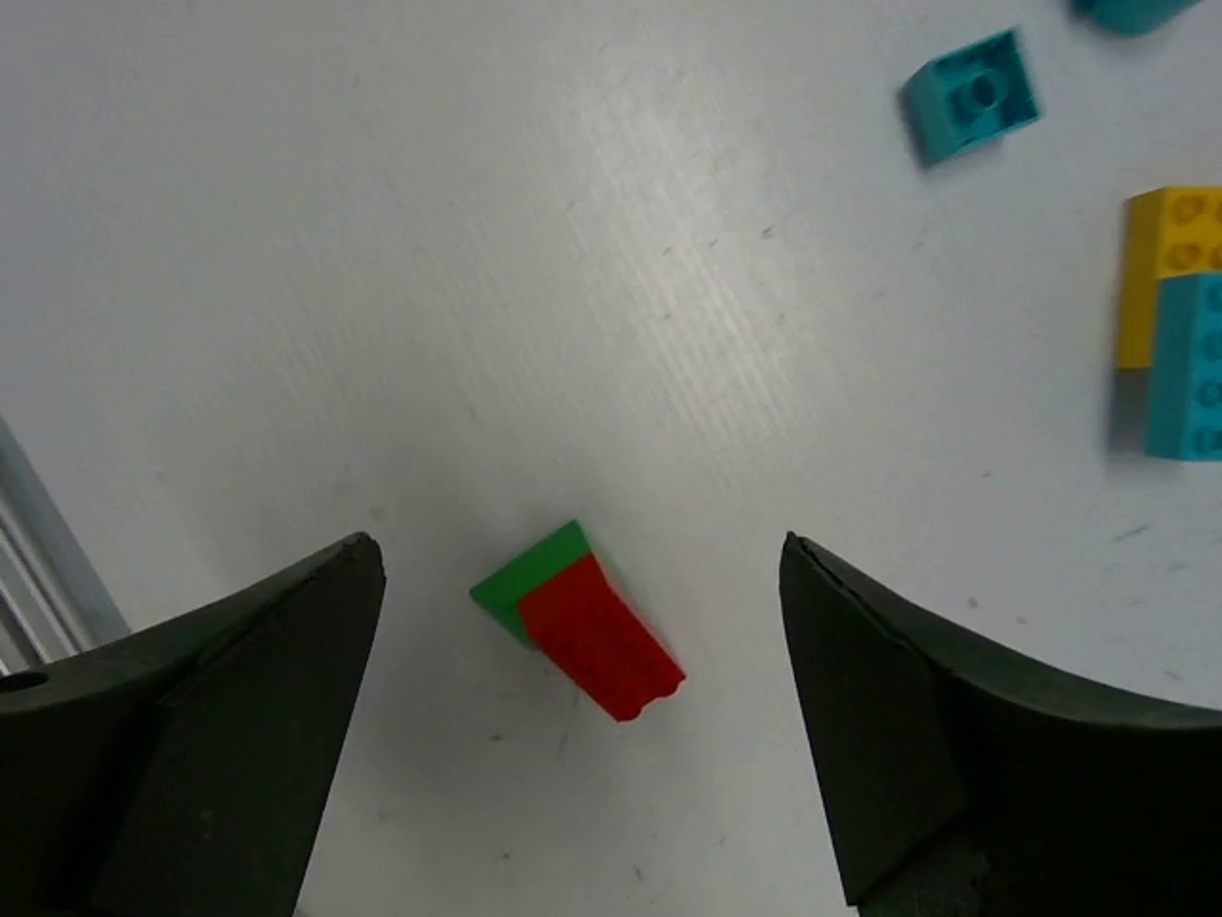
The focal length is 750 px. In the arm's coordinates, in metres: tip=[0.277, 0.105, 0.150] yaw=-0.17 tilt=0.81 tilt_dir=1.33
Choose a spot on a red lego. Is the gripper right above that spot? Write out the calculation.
Red lego: at (575, 616)
Going straight down, the gripper lands at: (569, 483)
Offset right in the image ~ 0.002 m
Offset up in the image ~ -0.039 m
Image right, in the arm's axes = (cos(yaw), sin(yaw)) = (cos(-0.17), sin(-0.17)) = (0.986, -0.169)
Image up, in the arm's axes = (-sin(yaw), cos(yaw)) = (0.169, 0.986)
Move = offset right * image right + offset up * image up = 0.002 * (0.986, -0.169) + (-0.039) * (0.169, 0.986) = (-0.005, -0.039) m
Goal = tip + move = (0.277, 0.105) + (-0.005, -0.039) = (0.272, 0.066) m
Length of the move = sqrt((-0.005)**2 + (-0.039)**2) = 0.039 m
Lined up (within 0.02 m)? 0.039 >= 0.02, so no
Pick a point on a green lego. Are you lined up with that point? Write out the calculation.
Green lego: at (566, 545)
Going straight down, the gripper lands at: (569, 483)
Offset right in the image ~ -0.002 m
Offset up in the image ~ -0.020 m
Image right, in the arm's axes = (cos(yaw), sin(yaw)) = (cos(-0.17), sin(-0.17)) = (0.986, -0.169)
Image up, in the arm's axes = (-sin(yaw), cos(yaw)) = (0.169, 0.986)
Move = offset right * image right + offset up * image up = -0.002 * (0.986, -0.169) + (-0.020) * (0.169, 0.986) = (-0.005, -0.019) m
Goal = tip + move = (0.277, 0.105) + (-0.005, -0.019) = (0.272, 0.086) m
Length of the move = sqrt((-0.005)**2 + (-0.019)**2) = 0.01965 m
Lined up (within 0.02 m)? 0.01965 < 0.02, so yes
